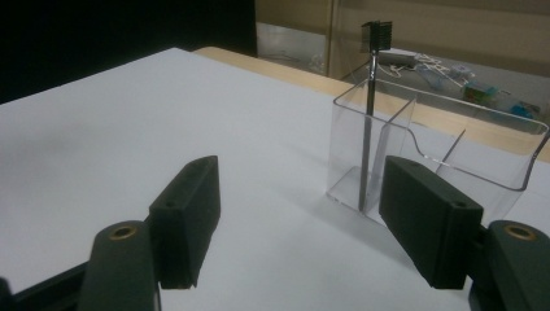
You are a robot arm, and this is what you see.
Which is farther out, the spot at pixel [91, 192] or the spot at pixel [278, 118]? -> the spot at pixel [278, 118]
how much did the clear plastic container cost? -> can't tell from the photo
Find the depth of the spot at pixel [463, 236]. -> about 68 millimeters
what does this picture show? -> a dark two-fingered gripper over a white tabletop, with a clear divided plastic container holding a thin upright stick with a dark, bristly-looking top.
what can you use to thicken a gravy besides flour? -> cornstarch mixed with cold water
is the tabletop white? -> yes, it is
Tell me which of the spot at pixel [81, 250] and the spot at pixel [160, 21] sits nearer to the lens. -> the spot at pixel [81, 250]
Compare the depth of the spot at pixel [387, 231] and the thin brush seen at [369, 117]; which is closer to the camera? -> the thin brush seen at [369, 117]
